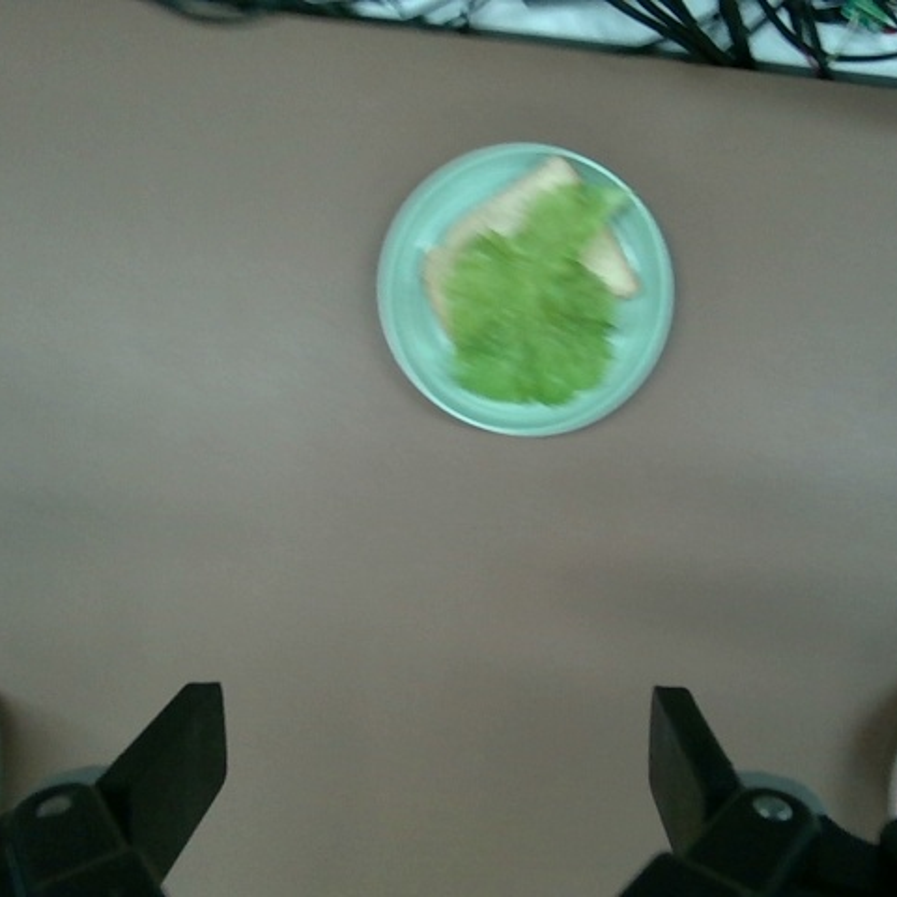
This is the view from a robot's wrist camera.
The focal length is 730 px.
how much further does the gripper need to advance to be level with the light blue plate at pixel (466, 182)
Answer in m. No need to be exact.
0.37 m.
Give the vertical distance between the gripper's pointing direction and the light blue plate at pixel (466, 182) in the hand-mounted camera view. Answer in m. No need to be exact.
0.22 m up.
